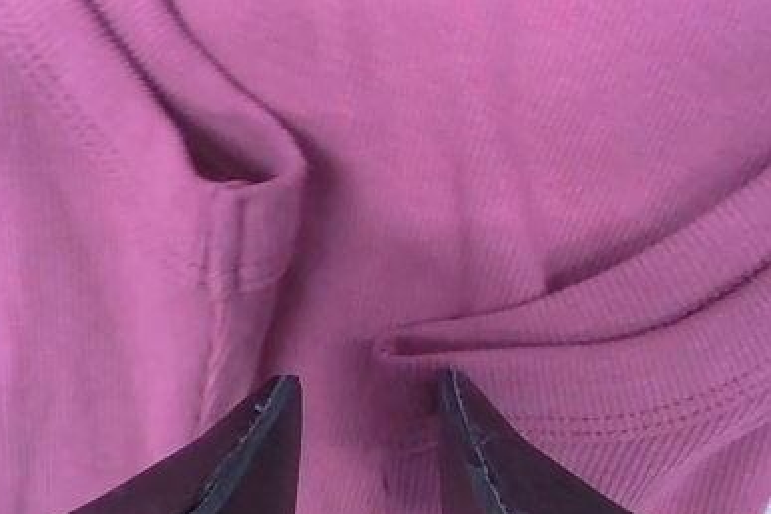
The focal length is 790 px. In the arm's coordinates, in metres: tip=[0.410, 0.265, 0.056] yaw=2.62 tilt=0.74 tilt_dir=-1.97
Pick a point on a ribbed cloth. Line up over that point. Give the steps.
Ribbed cloth: at (582, 106)
Going straight down, the gripper lands at: (379, 369)
Gap right in the picture: about 0.041 m
Gap up in the picture: about 0.053 m
Picture right, in the arm's axes = (cos(yaw), sin(yaw)) = (cos(2.62), sin(2.62)) = (-0.867, 0.498)
Picture up, in the arm's axes = (-sin(yaw), cos(yaw)) = (-0.498, -0.867)
Move = gap right * picture right + gap up * picture up = 0.041 * (-0.867, 0.498) + 0.053 * (-0.498, -0.867) = (-0.062, -0.026) m
Goal = tip + move = (0.410, 0.265) + (-0.062, -0.026) = (0.348, 0.239) m
Distance to move = sqrt((-0.062)^2 + (-0.026)^2) = 0.067 m
Lined up before the move (within 0.02 m)? 0.067 >= 0.02, so no
